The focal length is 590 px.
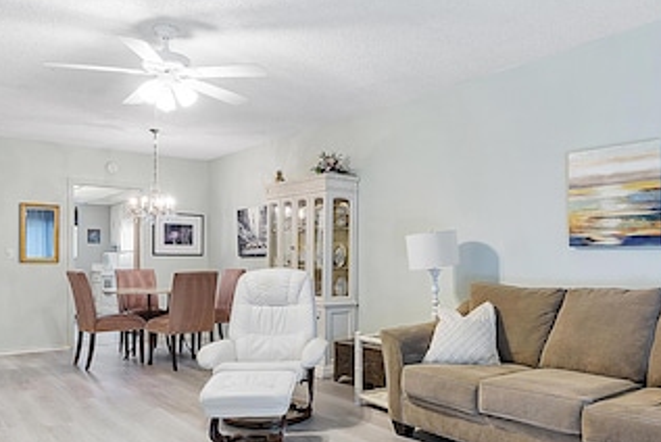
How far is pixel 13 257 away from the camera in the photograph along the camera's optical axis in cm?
720

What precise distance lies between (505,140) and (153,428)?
9.87 feet

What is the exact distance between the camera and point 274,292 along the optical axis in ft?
14.2

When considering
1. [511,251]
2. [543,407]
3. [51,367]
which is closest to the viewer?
[543,407]

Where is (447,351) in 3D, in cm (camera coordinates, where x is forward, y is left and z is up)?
(340, -71, -78)

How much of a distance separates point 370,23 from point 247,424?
241cm

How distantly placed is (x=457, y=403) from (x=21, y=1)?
3.07m

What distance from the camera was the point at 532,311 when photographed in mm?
3421

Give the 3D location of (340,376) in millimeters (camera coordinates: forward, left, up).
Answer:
(5000, -118, -1334)

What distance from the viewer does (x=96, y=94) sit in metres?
5.21

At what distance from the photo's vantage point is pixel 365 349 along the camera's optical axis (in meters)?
4.46

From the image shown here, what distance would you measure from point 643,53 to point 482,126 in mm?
1253

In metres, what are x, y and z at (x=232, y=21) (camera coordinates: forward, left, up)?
(3.57, 0.51, 1.11)

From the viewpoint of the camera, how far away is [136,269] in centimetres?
749

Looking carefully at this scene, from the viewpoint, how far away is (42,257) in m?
7.38

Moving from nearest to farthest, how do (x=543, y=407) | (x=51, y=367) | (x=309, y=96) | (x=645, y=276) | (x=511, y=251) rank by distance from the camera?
(x=543, y=407) < (x=645, y=276) < (x=511, y=251) < (x=309, y=96) < (x=51, y=367)

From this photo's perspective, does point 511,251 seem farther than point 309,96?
No

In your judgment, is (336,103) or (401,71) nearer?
(401,71)

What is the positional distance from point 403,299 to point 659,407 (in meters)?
2.83

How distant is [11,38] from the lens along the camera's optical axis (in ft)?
13.1

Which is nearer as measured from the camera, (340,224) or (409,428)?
(409,428)

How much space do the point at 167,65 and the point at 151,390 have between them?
2.70 m

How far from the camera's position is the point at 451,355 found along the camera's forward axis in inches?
133
